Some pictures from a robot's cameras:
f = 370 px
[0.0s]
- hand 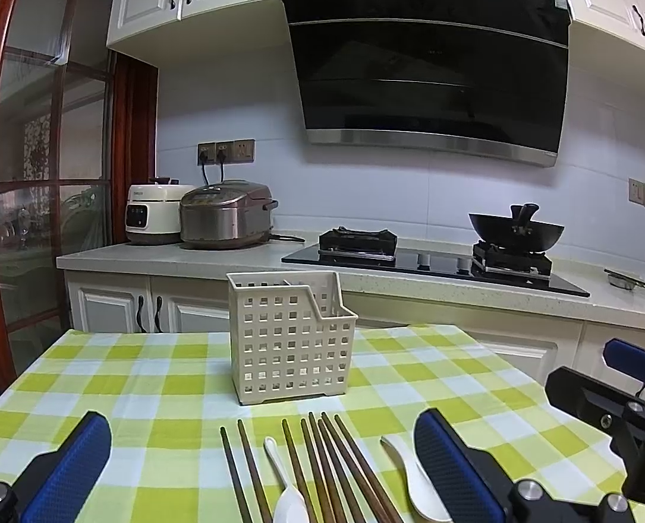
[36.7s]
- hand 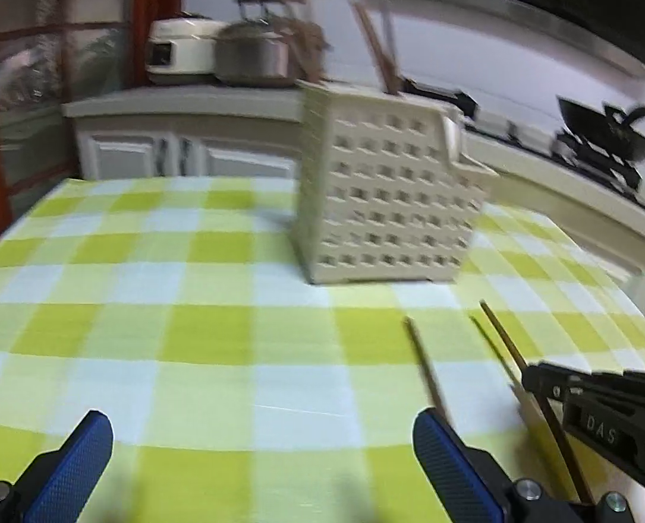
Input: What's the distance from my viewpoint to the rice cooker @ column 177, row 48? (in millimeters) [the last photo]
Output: 902 millimeters or so.
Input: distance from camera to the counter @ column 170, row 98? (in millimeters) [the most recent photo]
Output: The camera is 710 millimeters from the counter @ column 170, row 98.
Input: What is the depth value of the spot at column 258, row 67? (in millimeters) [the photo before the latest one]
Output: 1368 millimeters, roughly.
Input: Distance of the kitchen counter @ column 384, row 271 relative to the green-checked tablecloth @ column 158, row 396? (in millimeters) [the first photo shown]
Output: Approximately 573 millimeters.
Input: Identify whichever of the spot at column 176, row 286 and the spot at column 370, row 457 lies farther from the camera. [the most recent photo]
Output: The spot at column 176, row 286 sits farther back.
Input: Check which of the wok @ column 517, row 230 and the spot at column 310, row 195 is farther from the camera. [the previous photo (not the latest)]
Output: The spot at column 310, row 195 is the farther one.
